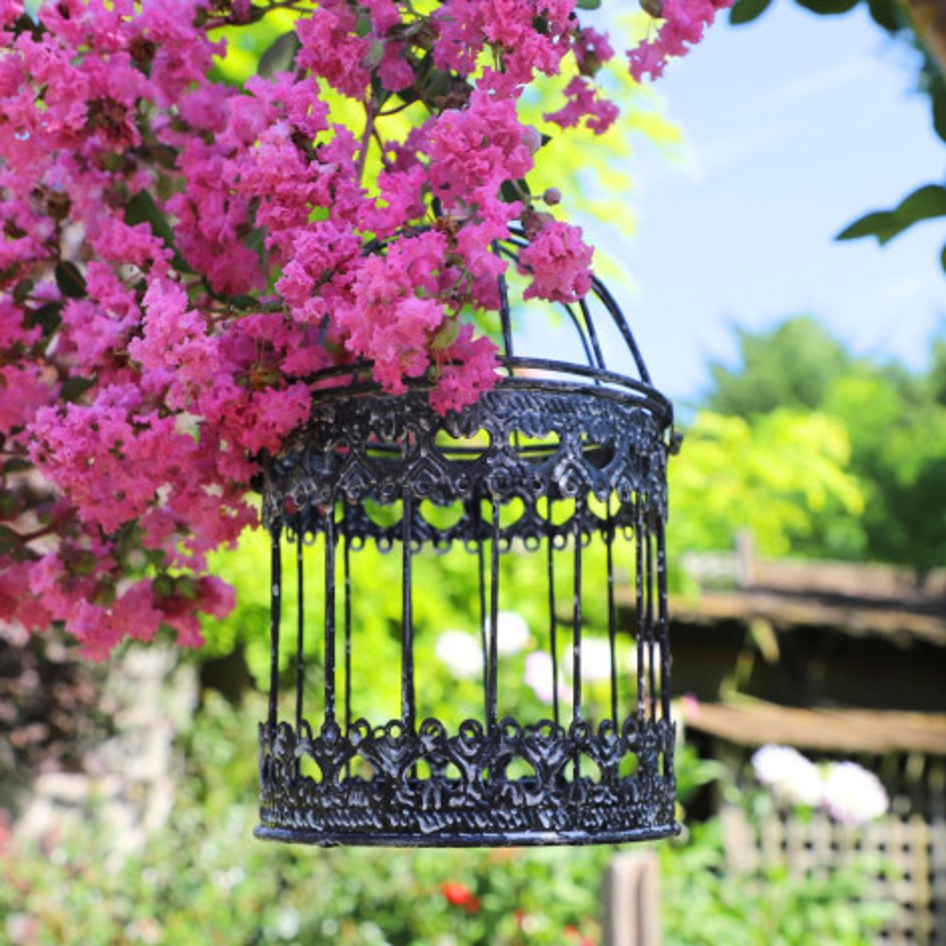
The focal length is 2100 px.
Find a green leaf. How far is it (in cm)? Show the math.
Pixel: (155, 223)
Endpoints: (133, 197), (191, 271)
Apparent size = √((191 − 133)² + (271 − 197)²) = 94 px
Real size ≈ 3.8 cm
Depth = focal length × real size ÷ apparent size = 2100 × 3.8 ÷ 94 = 84.9 cm
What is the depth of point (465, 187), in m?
0.742
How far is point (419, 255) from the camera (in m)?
0.727
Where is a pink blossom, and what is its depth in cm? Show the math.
Pixel: (558, 263)
Endpoints: (556, 301), (558, 221)
Apparent size = √((558 − 556)² + (301 − 221)²) = 80 px
Real size ≈ 2.9 cm
Depth = focal length × real size ÷ apparent size = 2100 × 2.9 ÷ 80 = 76.1 cm
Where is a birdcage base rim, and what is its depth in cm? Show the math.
Pixel: (461, 838)
Endpoints: (261, 838), (678, 830)
Apparent size = √((678 − 261)² + (838 − 830)²) = 417 px
Real size ≈ 15.9 cm
Depth = focal length × real size ÷ apparent size = 2100 × 15.9 ÷ 417 = 80.1 cm
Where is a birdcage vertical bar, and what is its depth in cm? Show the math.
Pixel: (407, 620)
Endpoints: (405, 492), (407, 730)
Apparent size = √((407 − 405)² + (730 − 492)²) = 238 px
Real size ≈ 9.1 cm
Depth = focal length × real size ÷ apparent size = 2100 × 9.1 ÷ 238 = 80.3 cm
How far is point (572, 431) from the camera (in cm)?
82.3
